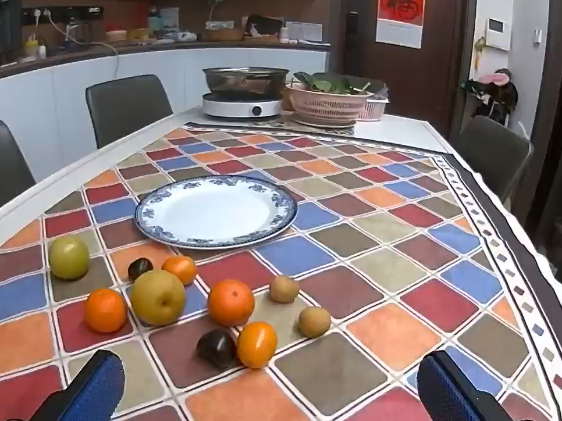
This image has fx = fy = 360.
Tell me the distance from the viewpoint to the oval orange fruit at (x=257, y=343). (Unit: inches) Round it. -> 10 in.
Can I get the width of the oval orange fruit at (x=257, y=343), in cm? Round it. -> 3 cm.
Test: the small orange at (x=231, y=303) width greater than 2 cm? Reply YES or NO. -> YES.
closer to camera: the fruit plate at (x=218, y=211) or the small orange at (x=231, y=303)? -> The small orange.
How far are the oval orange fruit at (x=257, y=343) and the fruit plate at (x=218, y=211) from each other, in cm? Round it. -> 26 cm.
